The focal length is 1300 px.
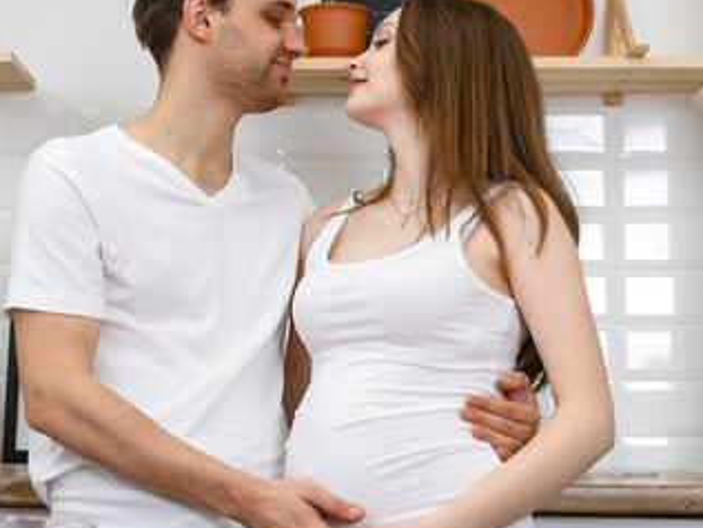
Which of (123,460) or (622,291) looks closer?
(123,460)

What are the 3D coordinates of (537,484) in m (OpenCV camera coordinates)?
(0.20, 0.24, 1.45)

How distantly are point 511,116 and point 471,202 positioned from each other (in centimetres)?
15

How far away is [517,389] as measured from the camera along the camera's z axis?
1.62 metres

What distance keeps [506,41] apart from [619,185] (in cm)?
112

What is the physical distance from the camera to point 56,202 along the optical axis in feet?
5.69

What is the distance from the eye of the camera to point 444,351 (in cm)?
158

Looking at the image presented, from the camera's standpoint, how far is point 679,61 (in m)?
2.63

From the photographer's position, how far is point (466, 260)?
1.59 metres

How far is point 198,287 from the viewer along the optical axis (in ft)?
5.82

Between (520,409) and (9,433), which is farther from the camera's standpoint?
(9,433)

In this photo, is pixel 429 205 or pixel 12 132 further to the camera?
pixel 12 132

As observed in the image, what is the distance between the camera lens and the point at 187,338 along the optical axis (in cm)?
176

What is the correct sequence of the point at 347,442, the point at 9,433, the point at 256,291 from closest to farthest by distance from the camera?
the point at 347,442, the point at 256,291, the point at 9,433

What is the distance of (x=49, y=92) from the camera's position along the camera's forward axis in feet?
9.02

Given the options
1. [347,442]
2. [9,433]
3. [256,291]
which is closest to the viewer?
[347,442]

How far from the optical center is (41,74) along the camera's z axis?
2756 mm

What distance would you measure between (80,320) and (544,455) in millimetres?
632

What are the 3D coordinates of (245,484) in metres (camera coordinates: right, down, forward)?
(-0.13, 0.27, 1.59)

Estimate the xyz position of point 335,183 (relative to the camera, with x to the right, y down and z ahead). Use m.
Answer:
(-0.03, -0.17, 2.74)

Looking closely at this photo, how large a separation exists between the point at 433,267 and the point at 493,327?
4.1 inches

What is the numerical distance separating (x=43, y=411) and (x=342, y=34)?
117cm

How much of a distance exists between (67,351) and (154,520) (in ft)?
0.81
